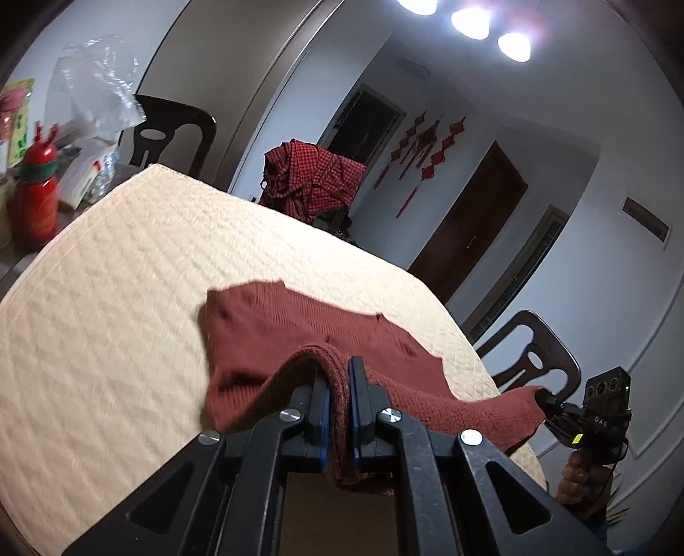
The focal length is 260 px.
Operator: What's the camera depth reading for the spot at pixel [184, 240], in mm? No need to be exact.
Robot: 343mm
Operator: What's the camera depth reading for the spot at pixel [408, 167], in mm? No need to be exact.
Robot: 2696mm
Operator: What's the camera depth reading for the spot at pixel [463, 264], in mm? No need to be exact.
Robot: 2714mm
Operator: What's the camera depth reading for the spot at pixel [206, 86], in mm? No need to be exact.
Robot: 683mm
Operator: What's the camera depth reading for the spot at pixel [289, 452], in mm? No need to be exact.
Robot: 65mm
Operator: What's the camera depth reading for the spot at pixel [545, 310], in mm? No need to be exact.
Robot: 1148mm
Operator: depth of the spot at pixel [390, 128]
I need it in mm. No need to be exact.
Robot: 2966mm
